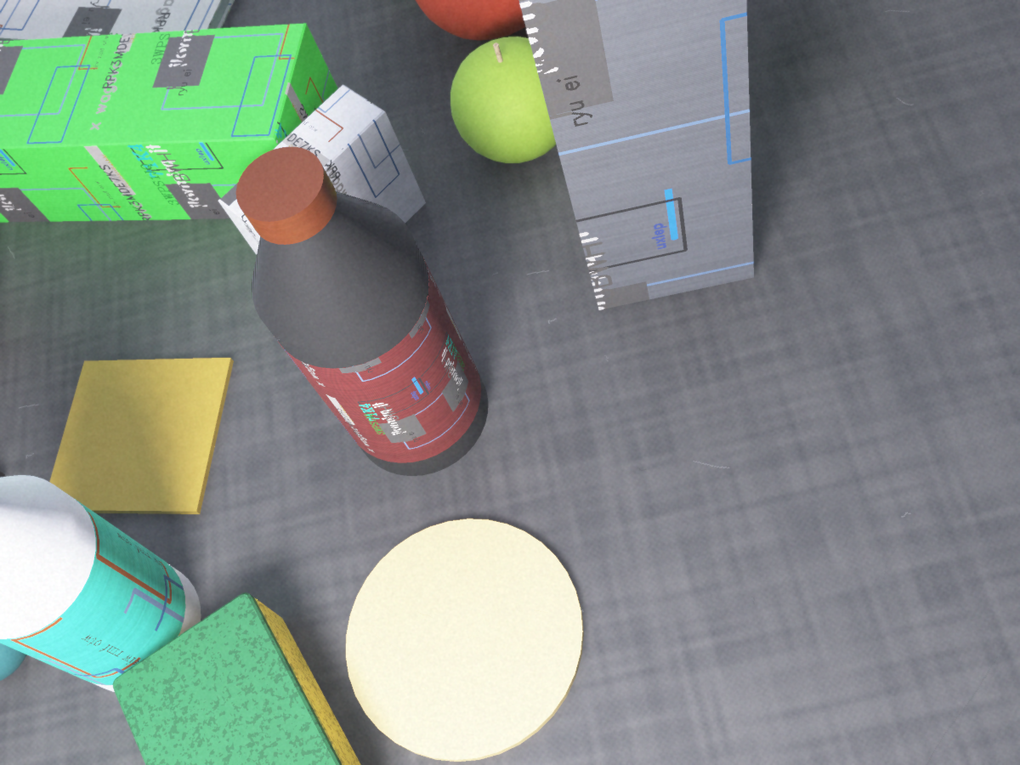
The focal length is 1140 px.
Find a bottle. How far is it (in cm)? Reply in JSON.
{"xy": [360, 315], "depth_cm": 39.5}
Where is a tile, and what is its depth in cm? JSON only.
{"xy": [143, 434], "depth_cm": 53.7}
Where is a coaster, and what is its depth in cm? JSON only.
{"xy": [464, 640], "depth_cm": 45.9}
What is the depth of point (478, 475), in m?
0.50
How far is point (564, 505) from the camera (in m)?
0.48
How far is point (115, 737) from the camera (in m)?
0.47
